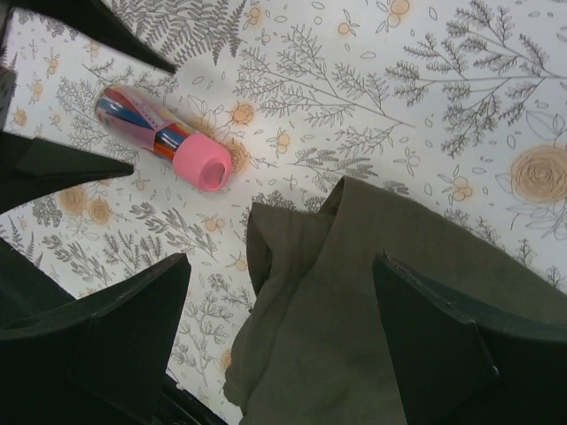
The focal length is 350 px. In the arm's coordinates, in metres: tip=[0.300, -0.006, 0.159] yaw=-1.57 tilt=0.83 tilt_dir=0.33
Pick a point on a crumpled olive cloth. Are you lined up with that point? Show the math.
Crumpled olive cloth: pixel (337, 301)
Going straight down, the gripper lands at: (330, 229)
Offset right in the image ≈ 0.004 m
Offset up in the image ≈ -0.055 m
Image right, in the arm's axes = (cos(yaw), sin(yaw)) = (cos(-1.57), sin(-1.57)) = (0.001, -1.000)
Image up, in the arm's axes = (-sin(yaw), cos(yaw)) = (1.000, 0.001)
Move = offset right × image right + offset up × image up = 0.004 × (0.001, -1.000) + (-0.055) × (1.000, 0.001) = (-0.055, -0.004) m
Target = tip + move = (0.300, -0.006) + (-0.055, -0.004) = (0.245, -0.010) m
Distance to move = √((-0.055)² + (-0.004)²) = 0.055 m
Lined up (within 0.02 m)? 0.055 ≥ 0.02, so no
